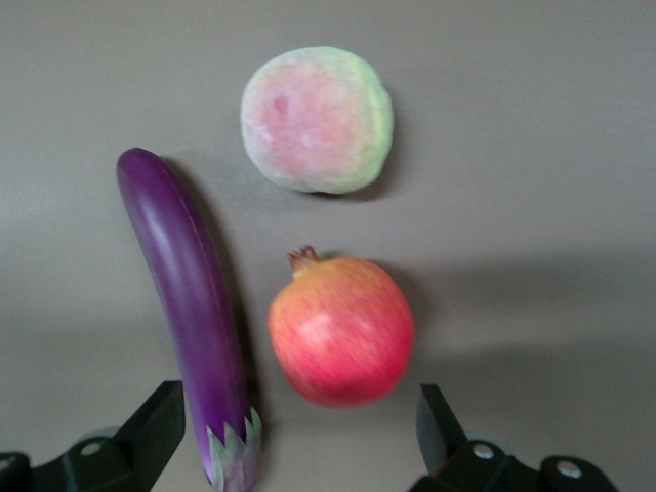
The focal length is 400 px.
How far must the end effector travel sideways and vertically to aim directly at the peach seen at x=318, y=119? Answer in a sentence.
To point right at the peach seen at x=318, y=119, I need to shift 6 mm to the right and 115 mm up.
What forward advance puts the fingertips level with the eggplant seen at x=185, y=318? Answer in a sentence.
The along-axis distance from the fingertips to the eggplant seen at x=185, y=318 works out to 65 mm.
Forward distance along the gripper's pointing direction, fingertips to the pomegranate seen at x=341, y=331? Answer in a sentence.
In the pointing direction, the distance still to close between the jaws and the pomegranate seen at x=341, y=331 is 16 mm.
Looking through the gripper camera, what's the vertical distance between the gripper's aim line and the eggplant seen at x=185, y=318? Answer in a sentence.
In the gripper's frame, the eggplant seen at x=185, y=318 sits relative to its pointing line, up or down, at 12 mm up.
In the direction the gripper is pointing, how far off is the peach seen at x=318, y=119? Answer in a sentence.
The peach seen at x=318, y=119 lies ahead of the gripper tips, along the gripper axis, by 27 mm.
Work out how much the end effector should move sideways and vertically to point at the pomegranate seen at x=341, y=331. Answer in a sentence.
In its own frame, the gripper should go toward the pomegranate seen at x=341, y=331 by 16 mm to the right and 20 mm up.
Should the end effector go left or right so it's aligned with the eggplant seen at x=185, y=318? Answer in a sentence.
Horizontally, the eggplant seen at x=185, y=318 is offset from the gripper to the left.
